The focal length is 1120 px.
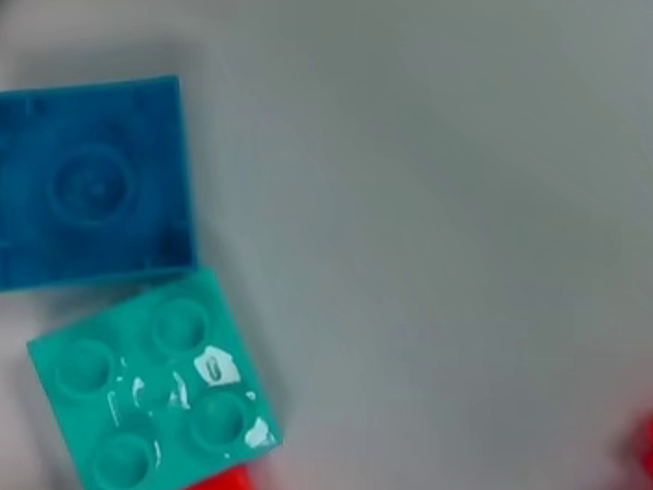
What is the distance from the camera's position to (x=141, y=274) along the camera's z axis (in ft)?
0.593

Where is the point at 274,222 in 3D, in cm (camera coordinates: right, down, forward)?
(-0.9, -0.4, 19.3)

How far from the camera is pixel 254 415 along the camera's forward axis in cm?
18.2

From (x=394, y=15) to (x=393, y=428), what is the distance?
7.1cm

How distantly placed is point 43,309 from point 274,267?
0.127ft

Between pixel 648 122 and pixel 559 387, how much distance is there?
0.049 metres

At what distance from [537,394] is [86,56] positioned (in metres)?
0.096

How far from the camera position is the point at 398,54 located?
19.5cm

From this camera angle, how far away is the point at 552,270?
0.194m

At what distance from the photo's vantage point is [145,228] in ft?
0.602

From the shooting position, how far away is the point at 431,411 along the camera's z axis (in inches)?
7.55

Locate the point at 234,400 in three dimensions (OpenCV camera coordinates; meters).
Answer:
(-0.015, 0.025, 0.181)

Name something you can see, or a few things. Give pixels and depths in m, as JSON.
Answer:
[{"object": "blue block", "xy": [87, 182], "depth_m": 0.184}, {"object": "teal block", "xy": [150, 391], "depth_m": 0.181}]

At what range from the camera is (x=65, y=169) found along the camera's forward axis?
184 millimetres

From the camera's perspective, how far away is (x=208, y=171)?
19.3 centimetres
